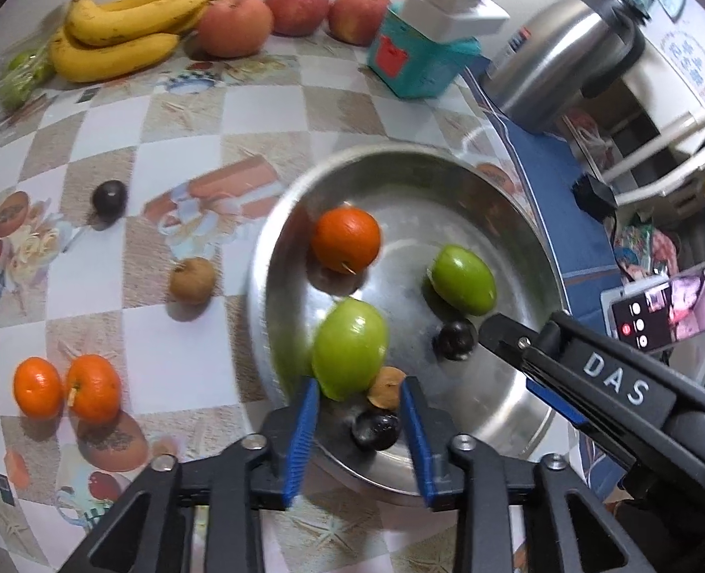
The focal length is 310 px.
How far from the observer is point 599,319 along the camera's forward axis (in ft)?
0.920

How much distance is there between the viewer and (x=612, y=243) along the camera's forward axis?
350 millimetres

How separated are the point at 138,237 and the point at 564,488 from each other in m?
0.231

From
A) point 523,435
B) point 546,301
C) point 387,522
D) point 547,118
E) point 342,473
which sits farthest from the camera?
point 547,118

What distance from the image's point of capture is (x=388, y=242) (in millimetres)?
210

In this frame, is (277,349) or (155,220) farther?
(155,220)

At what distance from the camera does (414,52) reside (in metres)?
0.213

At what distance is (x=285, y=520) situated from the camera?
139 mm

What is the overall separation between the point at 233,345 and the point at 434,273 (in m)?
0.129

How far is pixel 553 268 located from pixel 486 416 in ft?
0.435

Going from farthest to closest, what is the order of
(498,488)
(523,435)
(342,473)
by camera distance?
(523,435)
(342,473)
(498,488)

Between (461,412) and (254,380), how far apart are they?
139mm

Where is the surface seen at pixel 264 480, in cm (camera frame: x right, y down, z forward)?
(-2.2, 4.8, 6.4)

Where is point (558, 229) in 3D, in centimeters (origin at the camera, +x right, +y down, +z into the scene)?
(23.2, -6.8, 28.9)

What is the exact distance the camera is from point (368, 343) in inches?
5.91

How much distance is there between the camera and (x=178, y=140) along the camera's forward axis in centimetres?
18.3

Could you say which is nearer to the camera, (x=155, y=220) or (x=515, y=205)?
(x=155, y=220)

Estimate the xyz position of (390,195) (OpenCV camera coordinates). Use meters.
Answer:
(0.027, -0.066, 0.214)

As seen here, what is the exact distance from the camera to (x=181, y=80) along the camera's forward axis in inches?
7.76

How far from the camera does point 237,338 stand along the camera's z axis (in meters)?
0.164

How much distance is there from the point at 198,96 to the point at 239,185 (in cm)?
10.6

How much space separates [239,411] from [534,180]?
1.210 feet

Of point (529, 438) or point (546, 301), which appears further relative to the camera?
point (546, 301)
